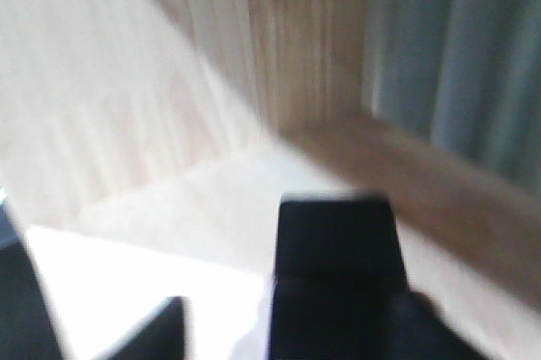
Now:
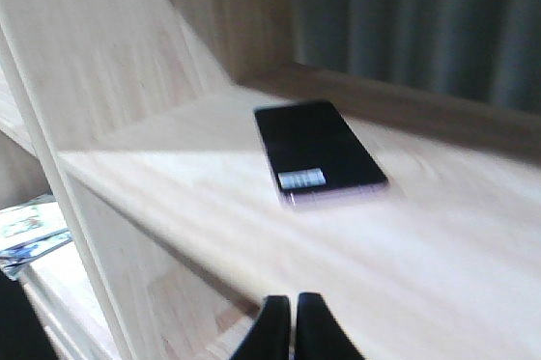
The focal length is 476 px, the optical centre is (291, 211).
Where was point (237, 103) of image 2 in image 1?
[267, 175]
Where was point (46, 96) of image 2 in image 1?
[8, 164]
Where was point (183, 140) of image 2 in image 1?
[180, 231]
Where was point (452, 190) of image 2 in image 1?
out of view
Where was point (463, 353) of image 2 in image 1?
out of view
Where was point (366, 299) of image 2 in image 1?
out of view
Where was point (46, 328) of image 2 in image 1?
hidden
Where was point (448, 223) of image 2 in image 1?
out of view
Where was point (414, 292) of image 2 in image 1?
out of view
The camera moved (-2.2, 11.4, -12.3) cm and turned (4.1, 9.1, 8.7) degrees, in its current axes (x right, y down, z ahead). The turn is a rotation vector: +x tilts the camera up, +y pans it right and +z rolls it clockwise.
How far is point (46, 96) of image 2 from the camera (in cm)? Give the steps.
Same point in image 1: (8, 164)
Lens distortion: small
With the camera's turn undone = (8, 164) rotated by (-4.1, -9.1, -8.7) degrees = (-107, 249)
Disparity in x = -107 - 46 = -153 px
Pixels from centre = -107 - 291 = -398 px
Depth = (focal length * move right - pixels from centre * move ahead) / disparity = (476 * (-2.2) - (-398) * (-12.3)) / (-153) = (-1047.2 - 4895.4) / (-153) = -5942.6 / (-153) = 38.8 cm
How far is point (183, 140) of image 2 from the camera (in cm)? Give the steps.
Same point in image 1: (180, 231)
Lens distortion: small
With the camera's turn undone = (180, 231) rotated by (-4.1, -9.1, -8.7) degrees = (103, 291)
Disparity in y = 291 - 140 = 151 px
Pixels from centre = 291 - 211 = 80 px
Depth = (focal length * move down - pixels from centre * move ahead) / disparity = (476 * 11.4 - 80 * (-12.3)) / 151 = (5426.4 - (-984)) / 151 = 6410.4 / 151 = 42.5 cm
